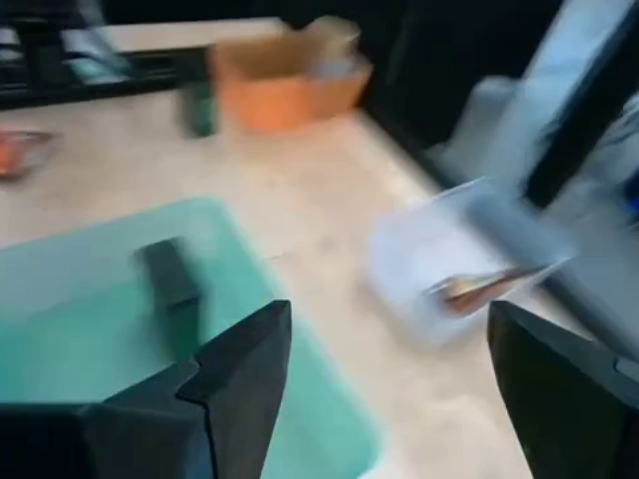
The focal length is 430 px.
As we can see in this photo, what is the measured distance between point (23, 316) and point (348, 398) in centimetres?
26.2

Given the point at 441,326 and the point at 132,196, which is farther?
the point at 132,196

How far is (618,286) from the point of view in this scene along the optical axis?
171.5 cm

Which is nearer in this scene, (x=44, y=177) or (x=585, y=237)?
(x=44, y=177)

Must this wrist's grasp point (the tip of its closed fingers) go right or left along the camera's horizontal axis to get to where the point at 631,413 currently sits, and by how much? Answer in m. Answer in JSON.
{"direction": "right", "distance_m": 0.025}

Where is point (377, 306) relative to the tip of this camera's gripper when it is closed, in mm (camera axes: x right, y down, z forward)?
(39, 46, 306)

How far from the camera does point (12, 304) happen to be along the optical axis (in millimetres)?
336

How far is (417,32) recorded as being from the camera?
151.8 cm

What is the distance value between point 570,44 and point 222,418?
451.6cm

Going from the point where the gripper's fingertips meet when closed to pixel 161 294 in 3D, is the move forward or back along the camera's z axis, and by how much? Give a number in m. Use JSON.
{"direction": "forward", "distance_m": 0.182}

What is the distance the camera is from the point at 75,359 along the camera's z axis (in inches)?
13.19

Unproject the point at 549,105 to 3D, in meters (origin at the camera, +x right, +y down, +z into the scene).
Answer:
(1.513, -0.881, 2.723)

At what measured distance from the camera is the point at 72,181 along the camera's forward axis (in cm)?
45.5

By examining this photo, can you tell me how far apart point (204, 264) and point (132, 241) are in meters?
0.07

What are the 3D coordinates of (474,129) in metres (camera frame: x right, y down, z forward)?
(0.866, -0.611, 2.340)

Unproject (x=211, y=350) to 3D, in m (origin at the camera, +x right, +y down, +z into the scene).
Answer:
(-0.019, 0.019, 0.077)

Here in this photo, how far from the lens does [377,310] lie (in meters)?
0.41

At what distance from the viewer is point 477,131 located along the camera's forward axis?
7.651 feet

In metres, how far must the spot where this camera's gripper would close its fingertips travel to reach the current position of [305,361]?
0.23

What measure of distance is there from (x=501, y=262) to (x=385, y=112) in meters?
0.28

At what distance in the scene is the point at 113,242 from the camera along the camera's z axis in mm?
355

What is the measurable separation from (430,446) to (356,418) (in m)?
0.09

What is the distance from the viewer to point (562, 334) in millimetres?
79

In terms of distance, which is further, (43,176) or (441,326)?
(43,176)

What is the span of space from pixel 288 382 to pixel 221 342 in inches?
11.18

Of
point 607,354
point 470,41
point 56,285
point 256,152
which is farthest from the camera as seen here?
point 470,41

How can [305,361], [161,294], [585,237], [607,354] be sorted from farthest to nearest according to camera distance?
[585,237] → [305,361] → [161,294] → [607,354]
